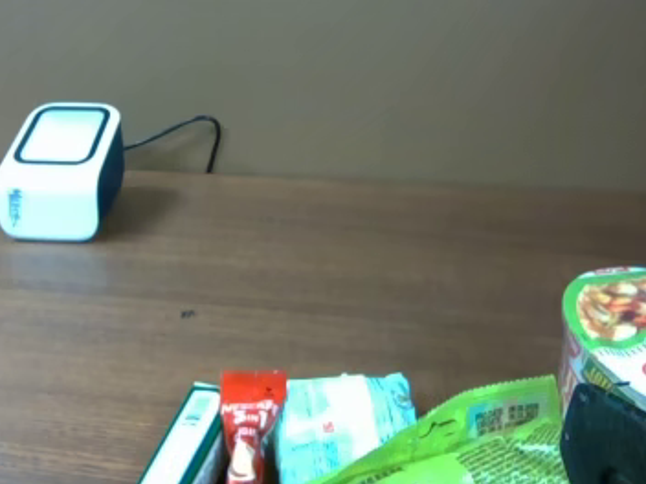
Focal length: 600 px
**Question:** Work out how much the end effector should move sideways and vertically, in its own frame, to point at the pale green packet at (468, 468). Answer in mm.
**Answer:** right by 74, then down by 123

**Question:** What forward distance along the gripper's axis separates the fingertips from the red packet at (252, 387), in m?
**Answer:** 0.161

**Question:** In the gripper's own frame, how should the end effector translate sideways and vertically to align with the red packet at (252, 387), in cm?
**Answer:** left by 1.3, then down by 14.4

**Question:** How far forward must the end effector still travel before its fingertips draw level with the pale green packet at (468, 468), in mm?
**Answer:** 95

